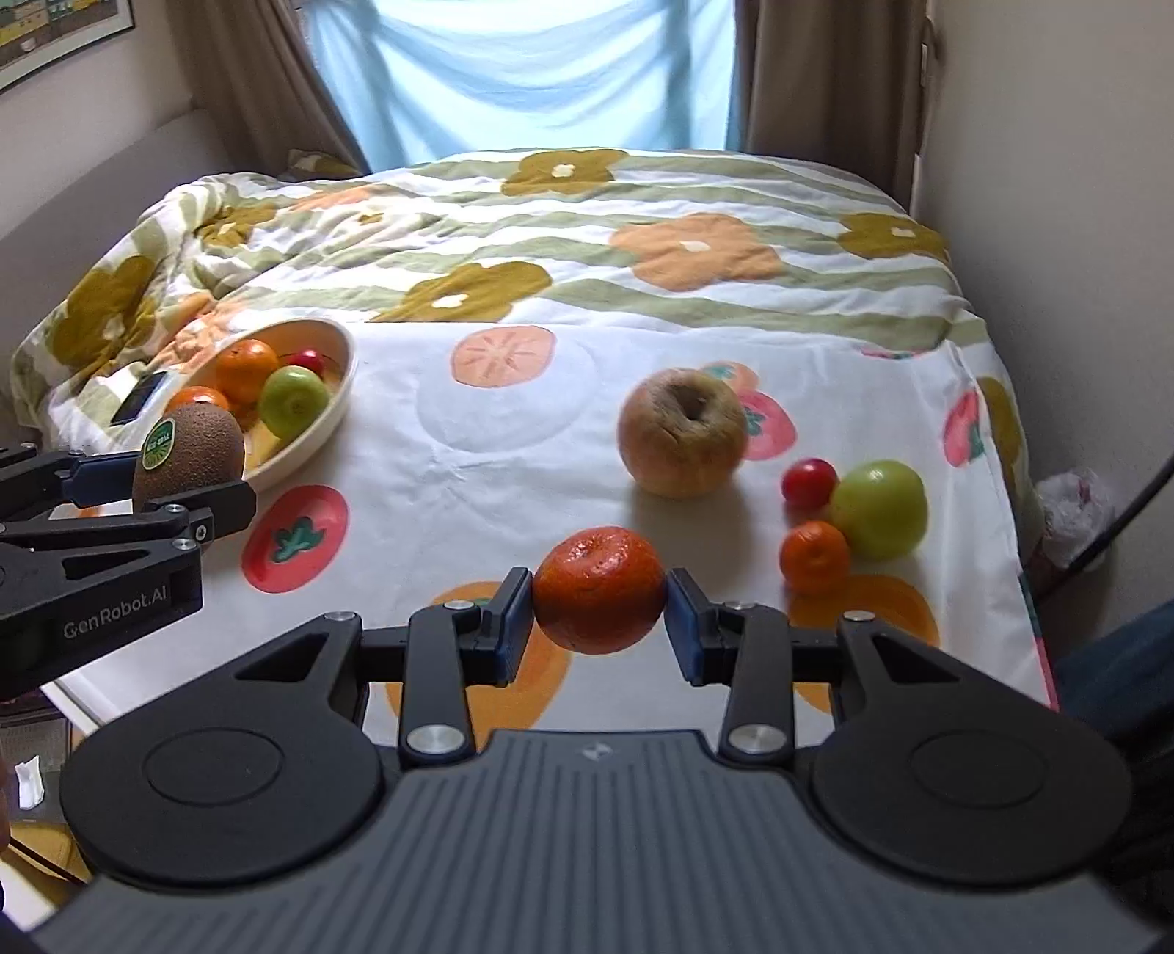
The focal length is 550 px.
Question: Where would you grab the little red tomato near [809, 483], its left or right side, to pull it out toward the nearest side edge of the image?
Answer: right

Question: Suppose the green apple near [878, 507] is dragged straight away from the big wrinkly apple near [682, 434]. Which way does it move in the camera's view, right or left?
Answer: right

Question: From the camera's view, to catch the big wrinkly apple near [682, 434] before it topples sideways into the green apple near [878, 507], put the support on its left or right side?
Answer: right

